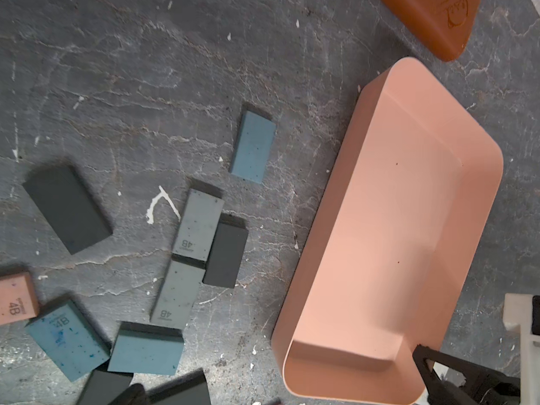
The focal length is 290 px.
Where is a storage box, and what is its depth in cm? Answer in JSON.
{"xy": [392, 242], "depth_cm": 29.9}
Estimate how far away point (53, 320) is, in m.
0.173
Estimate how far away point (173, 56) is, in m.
0.188
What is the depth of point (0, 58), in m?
0.153
